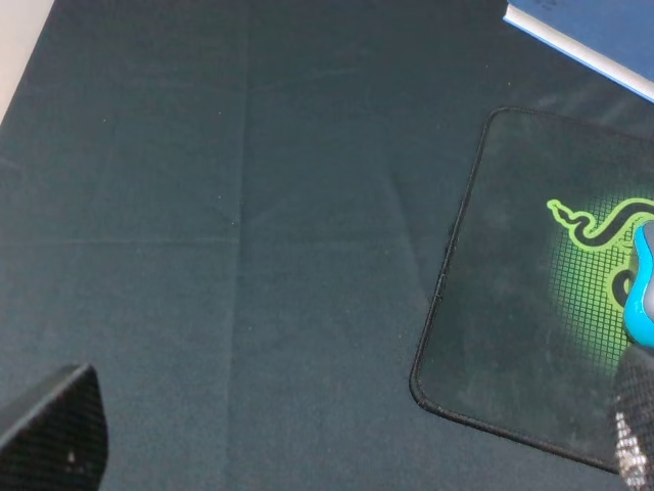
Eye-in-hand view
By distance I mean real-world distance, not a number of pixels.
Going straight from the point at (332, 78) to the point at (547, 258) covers 21.7 centimetres.
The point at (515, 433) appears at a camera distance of 34.7 centimetres.
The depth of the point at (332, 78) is 49.5 centimetres.
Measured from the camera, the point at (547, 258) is 40.5 centimetres away.
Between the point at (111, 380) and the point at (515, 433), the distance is 23.1 centimetres.
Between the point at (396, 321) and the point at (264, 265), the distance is 9.3 centimetres.
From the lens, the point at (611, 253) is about 40.7 centimetres away.
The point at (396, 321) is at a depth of 38.3 centimetres.
